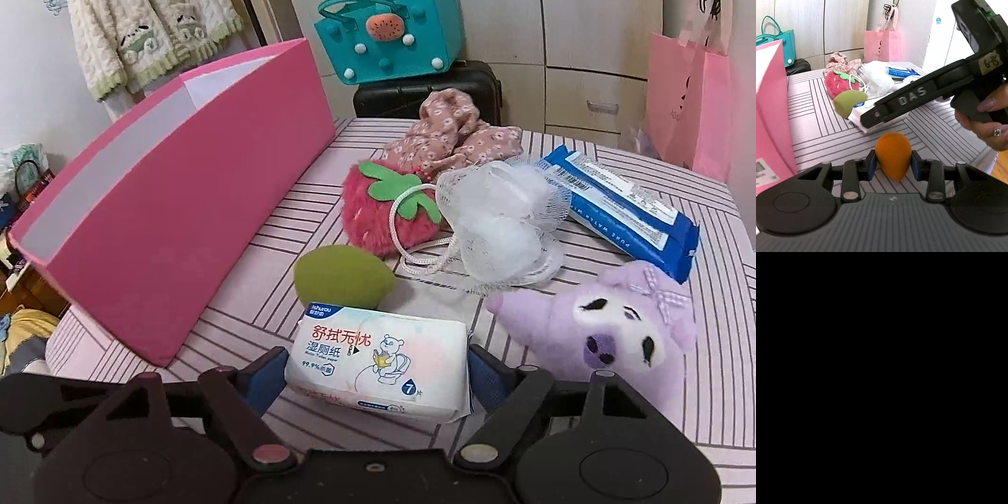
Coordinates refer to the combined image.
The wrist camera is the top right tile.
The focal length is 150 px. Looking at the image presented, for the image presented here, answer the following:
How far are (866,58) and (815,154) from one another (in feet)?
2.946

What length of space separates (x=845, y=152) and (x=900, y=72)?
0.793 ft

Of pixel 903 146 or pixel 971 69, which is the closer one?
pixel 971 69

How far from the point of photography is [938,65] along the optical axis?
2.243ft

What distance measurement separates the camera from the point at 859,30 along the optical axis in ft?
3.128

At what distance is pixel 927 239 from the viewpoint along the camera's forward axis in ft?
0.117

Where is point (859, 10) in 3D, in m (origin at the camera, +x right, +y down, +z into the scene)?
(-0.191, -0.863, 0.826)

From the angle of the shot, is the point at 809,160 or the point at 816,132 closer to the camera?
the point at 809,160

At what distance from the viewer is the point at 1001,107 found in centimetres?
8.6

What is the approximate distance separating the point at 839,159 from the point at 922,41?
64.5cm

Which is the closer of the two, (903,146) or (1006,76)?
(1006,76)

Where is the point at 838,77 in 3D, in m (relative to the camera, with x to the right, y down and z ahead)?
(-0.080, -0.088, 0.249)

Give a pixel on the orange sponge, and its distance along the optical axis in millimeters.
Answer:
(893,153), 135 millimeters

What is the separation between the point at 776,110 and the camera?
0.416 feet

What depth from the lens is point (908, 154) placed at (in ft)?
0.449

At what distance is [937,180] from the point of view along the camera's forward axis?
0.235 feet

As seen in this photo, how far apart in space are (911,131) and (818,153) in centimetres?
14.1

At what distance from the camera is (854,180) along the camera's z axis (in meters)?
0.076
